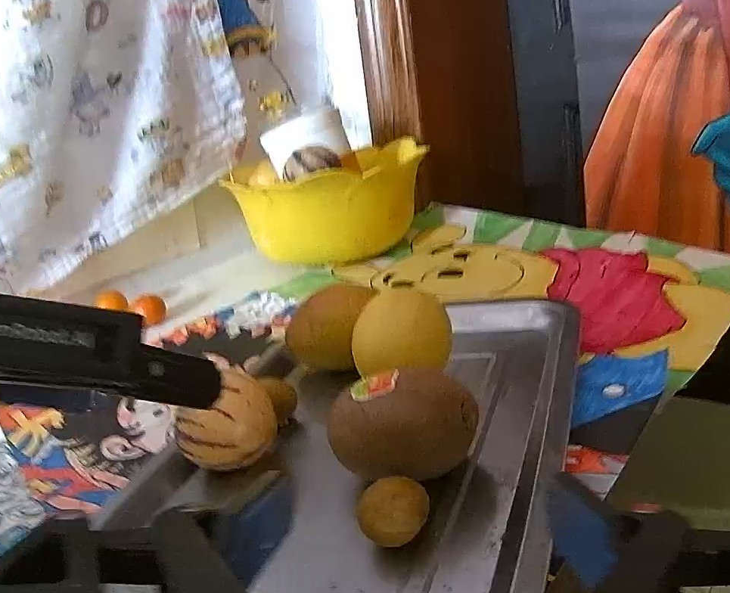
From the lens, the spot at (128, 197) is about 53.5 centimeters away.
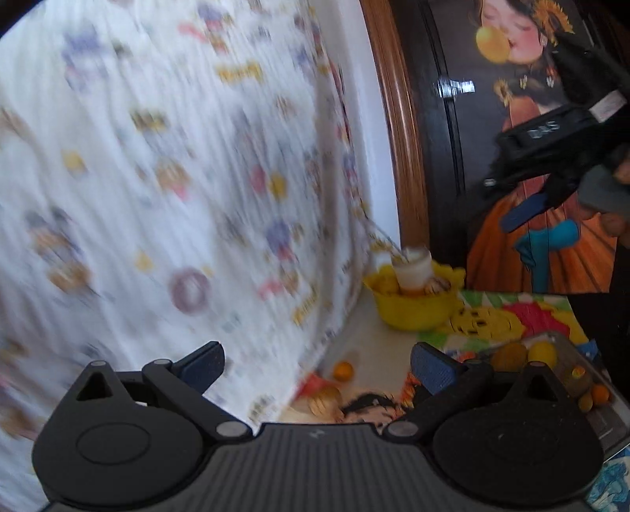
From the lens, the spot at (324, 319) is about 46.6 centimeters away.
